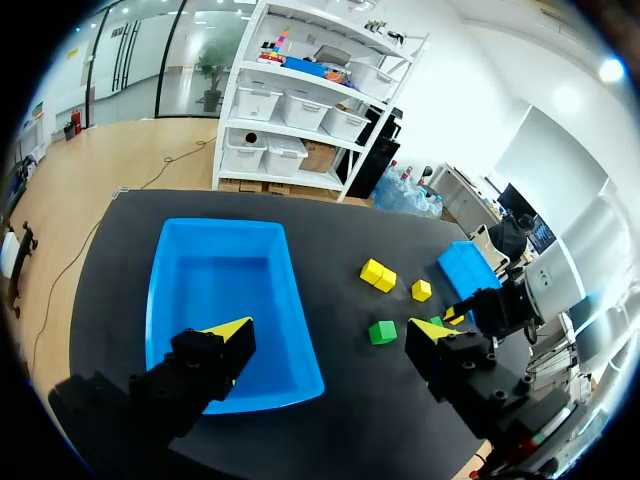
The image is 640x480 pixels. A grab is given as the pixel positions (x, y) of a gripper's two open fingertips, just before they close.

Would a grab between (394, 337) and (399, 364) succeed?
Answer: No

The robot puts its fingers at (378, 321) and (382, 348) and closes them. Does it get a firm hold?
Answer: Yes

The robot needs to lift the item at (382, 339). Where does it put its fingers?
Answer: [[359, 338], [397, 331]]

